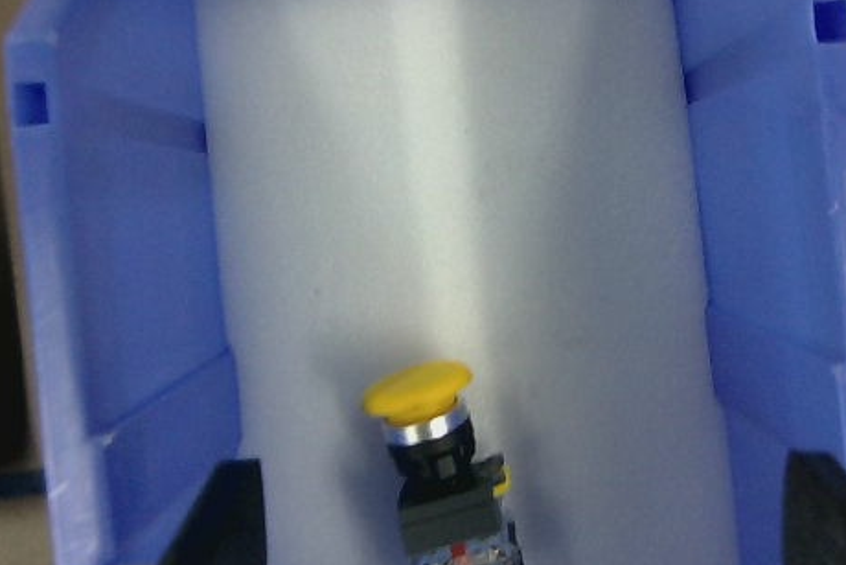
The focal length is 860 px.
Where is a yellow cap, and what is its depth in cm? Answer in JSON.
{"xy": [412, 396], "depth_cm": 27.7}
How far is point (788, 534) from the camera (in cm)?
14.4
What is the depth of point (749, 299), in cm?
26.4
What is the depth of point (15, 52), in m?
0.203
